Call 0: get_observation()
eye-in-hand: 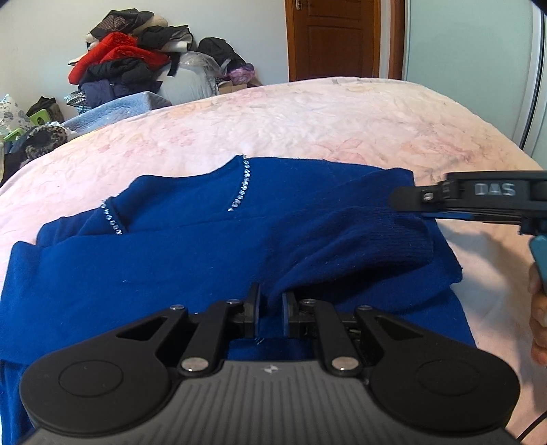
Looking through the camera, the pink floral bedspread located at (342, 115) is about 37.7 centimetres away.
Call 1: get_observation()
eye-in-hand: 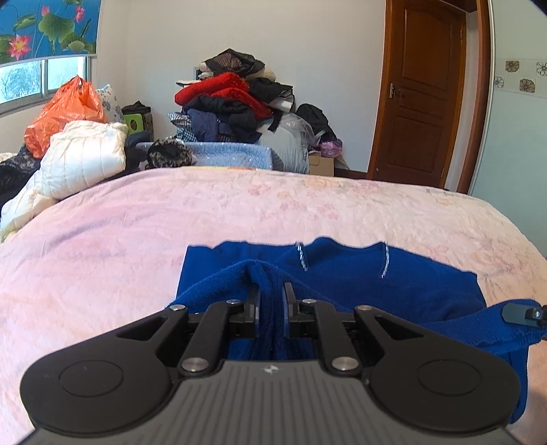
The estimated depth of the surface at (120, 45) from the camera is 183.8 centimetres.
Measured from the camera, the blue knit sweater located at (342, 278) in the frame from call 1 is 34.1 centimetres away.
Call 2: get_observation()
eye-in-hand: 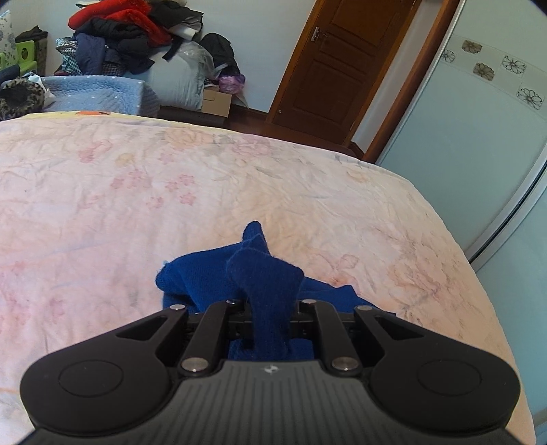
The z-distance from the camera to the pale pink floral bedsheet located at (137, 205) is 28.7 centimetres.
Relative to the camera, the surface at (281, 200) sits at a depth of 39.2 centimetres.
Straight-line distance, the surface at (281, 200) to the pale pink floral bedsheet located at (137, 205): 21.2 centimetres.
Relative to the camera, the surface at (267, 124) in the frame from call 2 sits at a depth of 209.5 centimetres.
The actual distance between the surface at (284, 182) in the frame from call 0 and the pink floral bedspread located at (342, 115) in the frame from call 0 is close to 21.5 centimetres.
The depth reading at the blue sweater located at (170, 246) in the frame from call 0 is 19.6 centimetres.
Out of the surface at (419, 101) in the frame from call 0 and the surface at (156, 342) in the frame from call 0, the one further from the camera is the surface at (419, 101) in the frame from call 0.
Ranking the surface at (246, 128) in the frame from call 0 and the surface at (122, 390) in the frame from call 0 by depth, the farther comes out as the surface at (246, 128) in the frame from call 0.
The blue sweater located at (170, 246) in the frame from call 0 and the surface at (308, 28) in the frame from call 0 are 220.7 centimetres apart.
